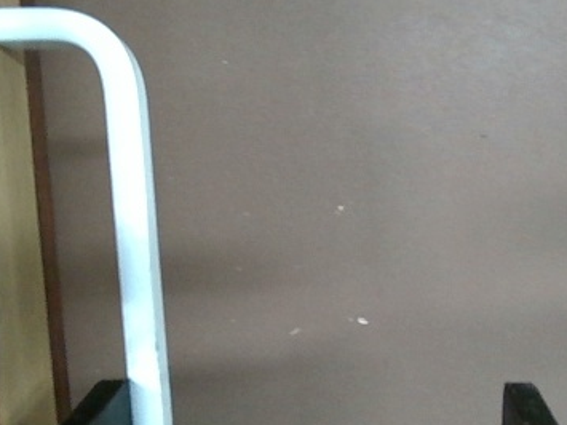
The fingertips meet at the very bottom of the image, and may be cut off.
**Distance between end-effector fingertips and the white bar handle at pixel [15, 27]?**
About 4.9 in from the white bar handle at pixel [15, 27].

